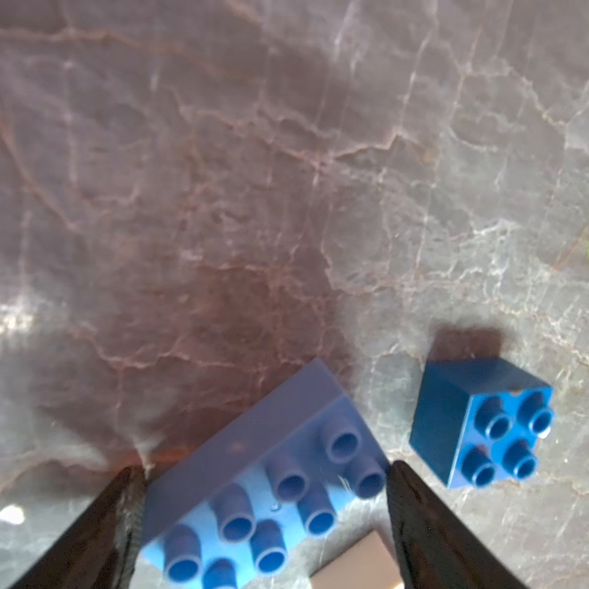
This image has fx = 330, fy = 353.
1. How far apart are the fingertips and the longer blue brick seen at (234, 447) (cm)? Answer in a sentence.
The distance from the fingertips to the longer blue brick seen at (234, 447) is 1.4 centimetres.
